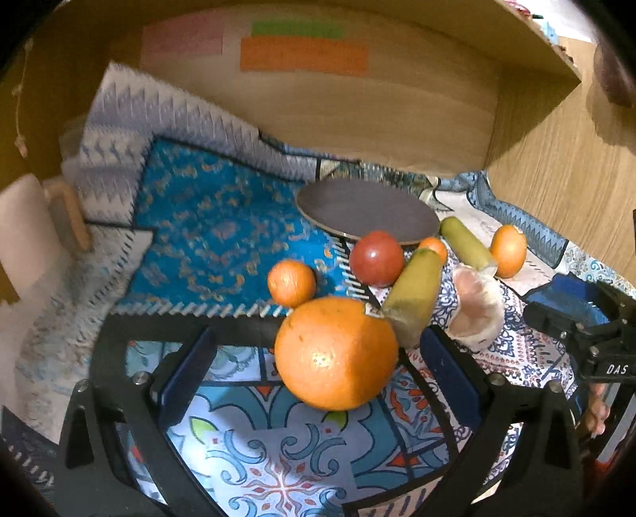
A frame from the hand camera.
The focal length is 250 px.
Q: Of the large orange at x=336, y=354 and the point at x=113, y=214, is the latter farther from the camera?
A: yes
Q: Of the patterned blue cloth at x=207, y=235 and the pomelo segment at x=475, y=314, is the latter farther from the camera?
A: no
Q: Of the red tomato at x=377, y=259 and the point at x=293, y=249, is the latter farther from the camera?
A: yes
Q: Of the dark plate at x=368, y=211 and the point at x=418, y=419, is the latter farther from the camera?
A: no
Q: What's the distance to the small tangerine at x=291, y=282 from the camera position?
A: 17.3 centimetres
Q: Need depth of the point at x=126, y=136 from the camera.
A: 17.0 centimetres
